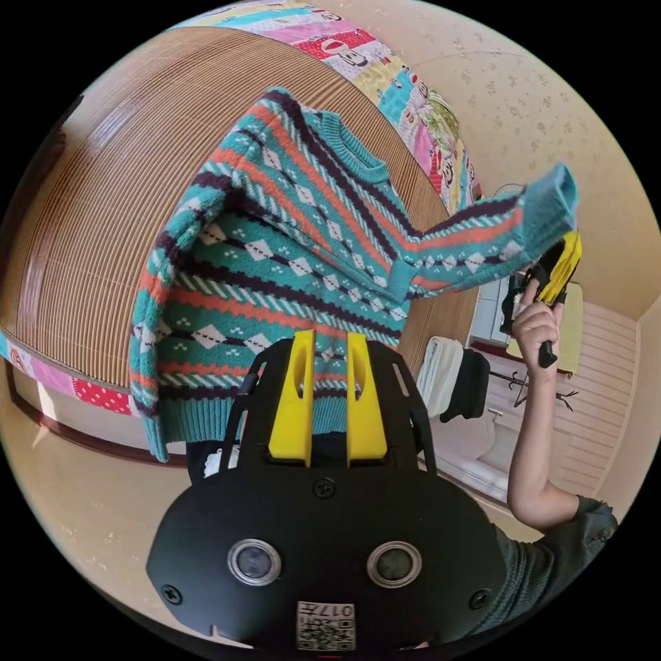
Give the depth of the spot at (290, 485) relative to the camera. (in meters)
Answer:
0.046m
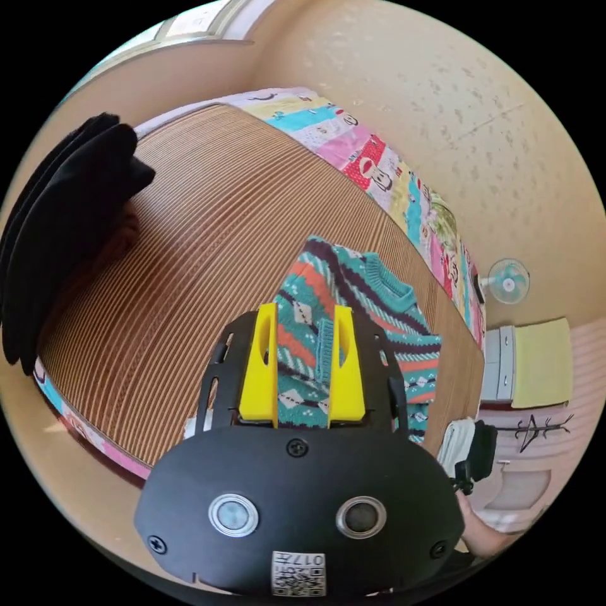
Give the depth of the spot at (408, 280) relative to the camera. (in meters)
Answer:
0.490m
